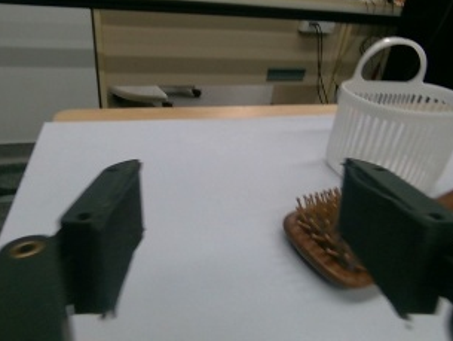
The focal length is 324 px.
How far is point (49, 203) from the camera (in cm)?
28.3
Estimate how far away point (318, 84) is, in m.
1.69
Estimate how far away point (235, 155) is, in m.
0.39
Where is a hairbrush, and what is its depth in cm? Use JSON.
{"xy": [328, 237], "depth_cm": 24.5}
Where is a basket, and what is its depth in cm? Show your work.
Pixel: (402, 128)
Edges: (340, 87), (452, 153)
Size in the image = sqrt((452 - 340)^2 + (153 - 87)^2) = 130 px
Real size: about 12.9 cm
Distance from the camera = focal length * real size / size in the image = 324 * 12.9 / 130 = 32.2 cm
